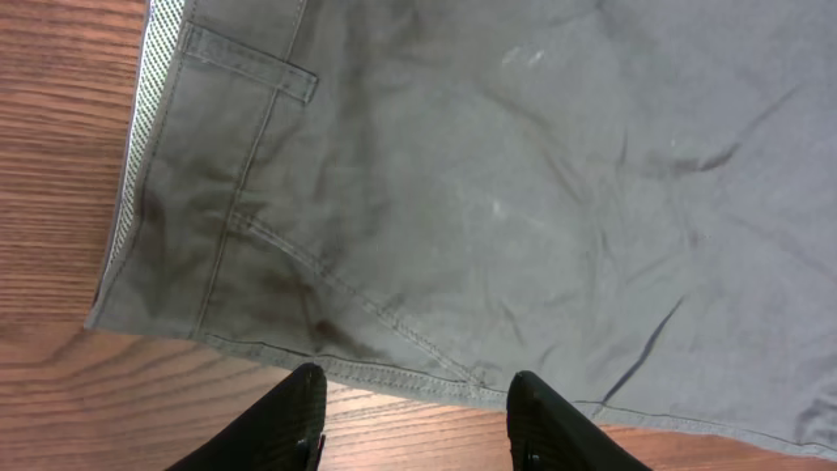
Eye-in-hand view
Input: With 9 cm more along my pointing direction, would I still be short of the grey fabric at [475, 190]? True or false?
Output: true
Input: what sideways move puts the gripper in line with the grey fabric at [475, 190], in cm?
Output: right by 2.8 cm
